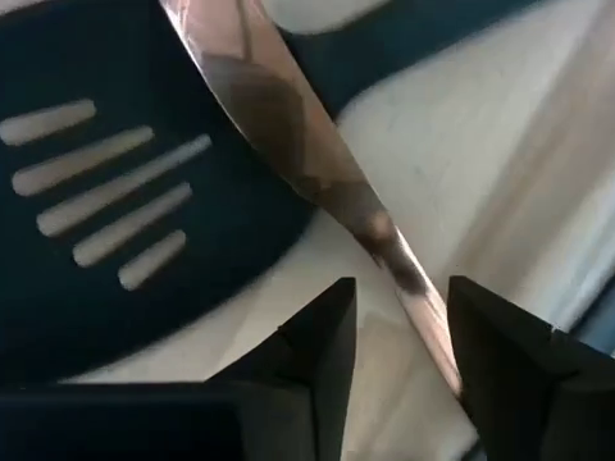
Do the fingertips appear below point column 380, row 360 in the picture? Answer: no
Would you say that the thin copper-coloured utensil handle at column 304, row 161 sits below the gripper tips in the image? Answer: no
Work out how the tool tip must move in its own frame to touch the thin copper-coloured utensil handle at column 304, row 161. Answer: 2.8 centimetres left, 3.4 centimetres up, 1.3 centimetres forward
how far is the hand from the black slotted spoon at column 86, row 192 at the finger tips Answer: ~8.5 centimetres
